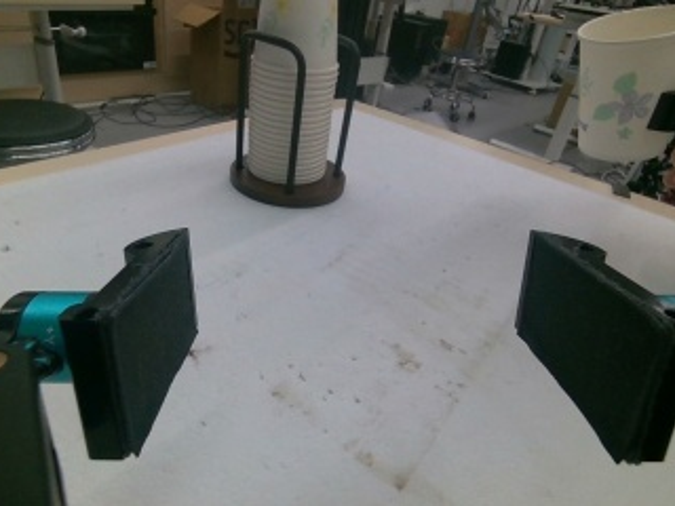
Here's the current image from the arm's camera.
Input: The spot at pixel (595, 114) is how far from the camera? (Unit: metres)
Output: 0.314
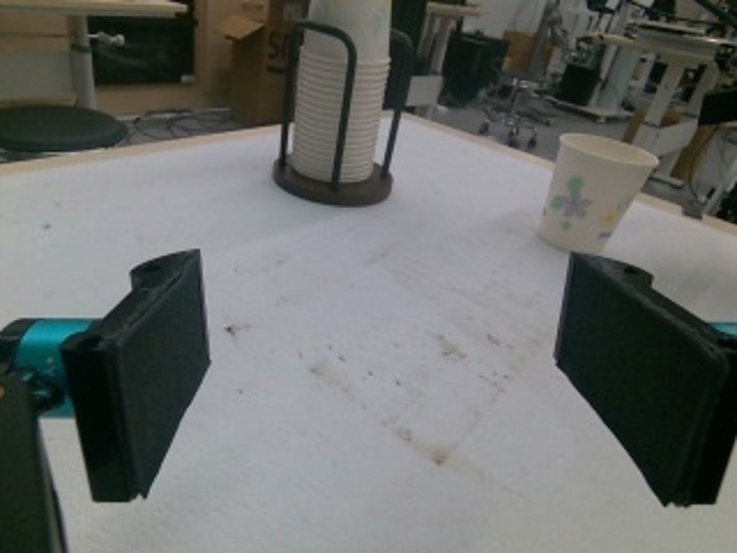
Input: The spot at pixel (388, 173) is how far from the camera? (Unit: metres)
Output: 0.451
